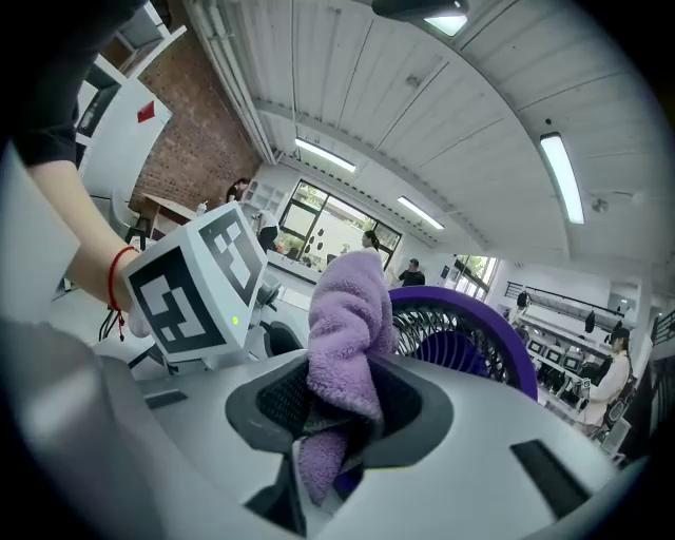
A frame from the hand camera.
Find the depth of the spot at (281,253). -> 4.34 m.
Find the depth of the spot at (400,373). -> 0.07 m.
Find the depth of the spot at (387,169). -> 2.35 m.
Find the depth of the spot at (421,145). -> 1.73 m.
